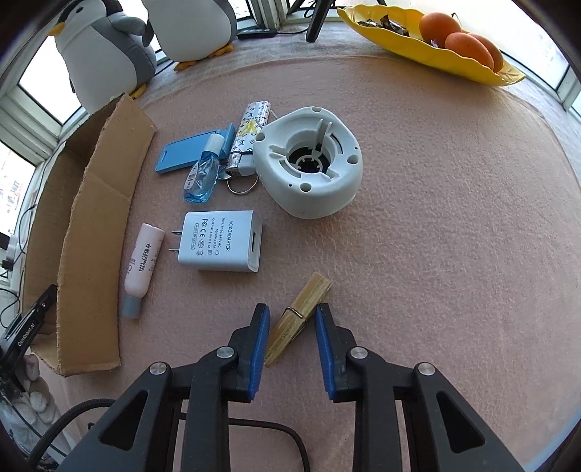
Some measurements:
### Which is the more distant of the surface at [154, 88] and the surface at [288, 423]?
surface at [154, 88]

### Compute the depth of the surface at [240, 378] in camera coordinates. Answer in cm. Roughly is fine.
7

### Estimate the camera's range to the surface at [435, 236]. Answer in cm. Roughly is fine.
13

